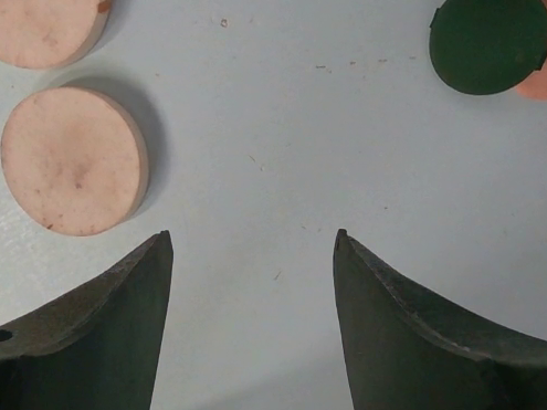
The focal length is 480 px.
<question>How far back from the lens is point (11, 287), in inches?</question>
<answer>12.2</answer>
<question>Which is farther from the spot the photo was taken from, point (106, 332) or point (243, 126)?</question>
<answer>point (243, 126)</answer>
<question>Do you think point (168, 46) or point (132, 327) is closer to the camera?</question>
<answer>point (132, 327)</answer>
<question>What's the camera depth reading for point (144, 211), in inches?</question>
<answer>11.2</answer>
